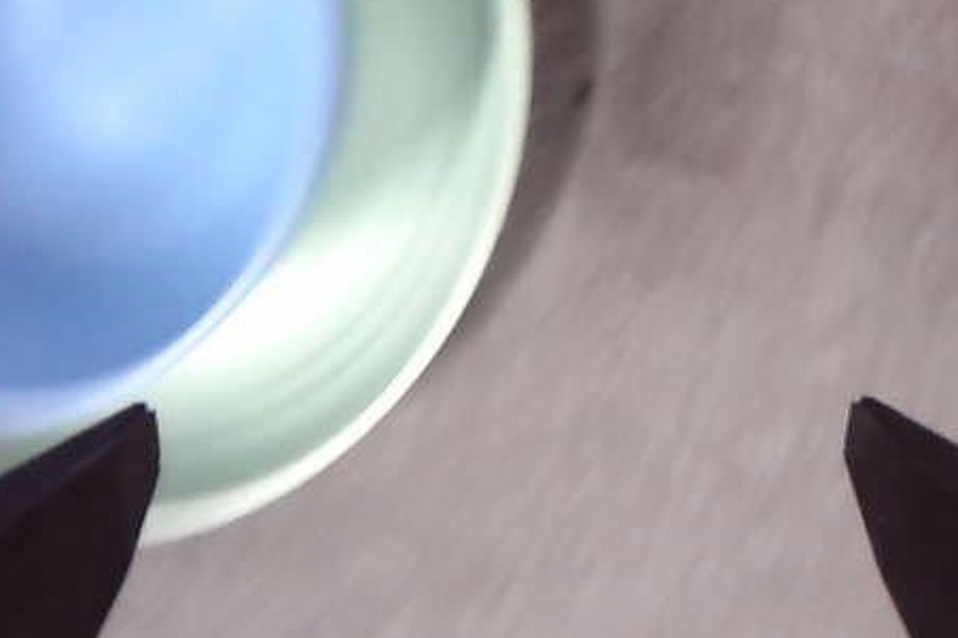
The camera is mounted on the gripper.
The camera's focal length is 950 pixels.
gripper-frame vertical shift to the blue bowl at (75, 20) = up 3 centimeters
the green plate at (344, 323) left or right of hand = left
the blue bowl approach depth from fingertips = 14 centimeters
remaining end effector advance to the green plate = 10 centimeters
the blue bowl horizontal side vs hand = left
